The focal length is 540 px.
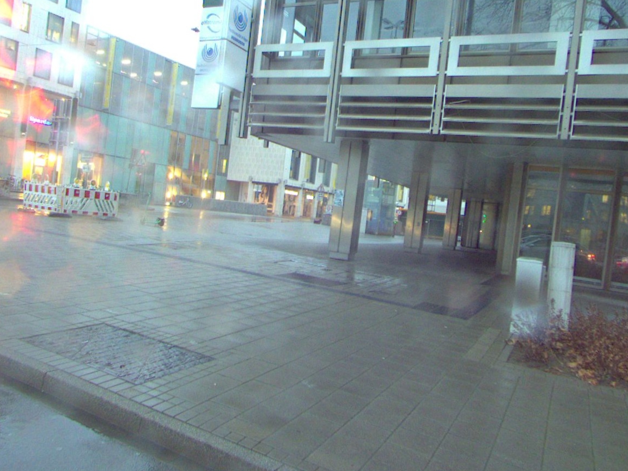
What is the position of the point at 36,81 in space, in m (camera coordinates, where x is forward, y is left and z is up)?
(47.58, 25.67, 13.72)

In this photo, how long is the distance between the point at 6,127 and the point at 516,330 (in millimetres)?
53212

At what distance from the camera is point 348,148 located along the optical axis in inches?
559

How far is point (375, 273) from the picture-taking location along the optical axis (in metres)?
12.6

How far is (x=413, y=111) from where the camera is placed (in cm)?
1309

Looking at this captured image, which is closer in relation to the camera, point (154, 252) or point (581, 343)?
point (581, 343)

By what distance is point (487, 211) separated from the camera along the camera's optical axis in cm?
3489

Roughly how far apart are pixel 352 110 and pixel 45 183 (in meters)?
11.8

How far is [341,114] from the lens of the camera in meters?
12.8

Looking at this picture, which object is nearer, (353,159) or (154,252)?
(154,252)

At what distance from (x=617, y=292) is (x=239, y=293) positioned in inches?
420

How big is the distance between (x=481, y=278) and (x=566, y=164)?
149 inches

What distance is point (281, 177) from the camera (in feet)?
245

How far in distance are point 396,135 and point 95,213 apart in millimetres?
11992

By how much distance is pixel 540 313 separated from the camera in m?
6.75

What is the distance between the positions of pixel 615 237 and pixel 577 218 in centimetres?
96

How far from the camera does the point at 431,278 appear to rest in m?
12.6

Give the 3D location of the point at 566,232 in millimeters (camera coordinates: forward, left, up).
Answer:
(14690, -6651, 82)

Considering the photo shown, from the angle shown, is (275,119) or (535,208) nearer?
(275,119)

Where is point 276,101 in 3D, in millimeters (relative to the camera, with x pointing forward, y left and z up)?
(13635, 976, 3314)

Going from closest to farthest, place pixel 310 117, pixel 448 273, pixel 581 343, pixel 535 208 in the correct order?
pixel 581 343 → pixel 310 117 → pixel 448 273 → pixel 535 208

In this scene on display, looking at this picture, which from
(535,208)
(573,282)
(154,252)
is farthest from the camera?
(535,208)

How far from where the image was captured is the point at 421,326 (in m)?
7.35
